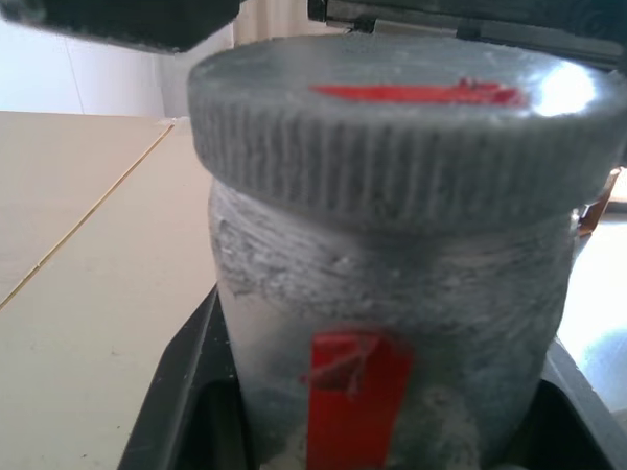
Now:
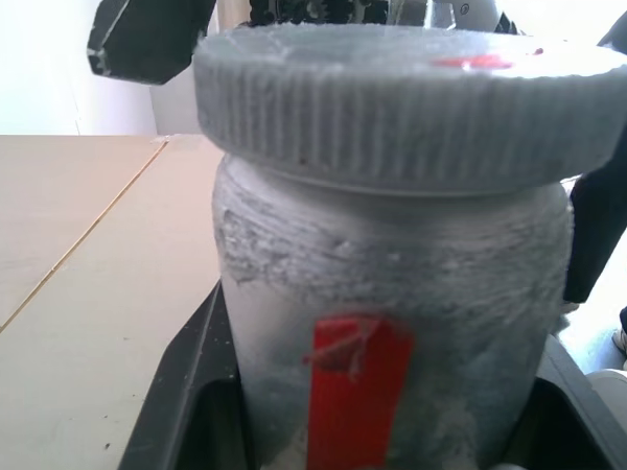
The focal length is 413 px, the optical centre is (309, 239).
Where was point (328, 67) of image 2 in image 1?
moved
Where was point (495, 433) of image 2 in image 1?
on the gripper
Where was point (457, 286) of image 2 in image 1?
moved
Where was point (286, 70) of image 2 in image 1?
moved
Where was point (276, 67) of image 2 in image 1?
moved
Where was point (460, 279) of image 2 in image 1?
moved
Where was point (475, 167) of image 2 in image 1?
moved
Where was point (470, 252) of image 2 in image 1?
moved
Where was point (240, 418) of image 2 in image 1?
on the gripper
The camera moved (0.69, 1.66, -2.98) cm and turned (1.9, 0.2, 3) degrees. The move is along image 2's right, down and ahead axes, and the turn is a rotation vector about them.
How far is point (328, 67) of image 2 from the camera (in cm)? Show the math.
Same point in image 1: it moved, so can't triangulate
Depth: about 4.9 cm
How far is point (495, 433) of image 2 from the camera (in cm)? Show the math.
Same point in image 1: it moves with the camera, so can't triangulate
Depth: about 6.3 cm
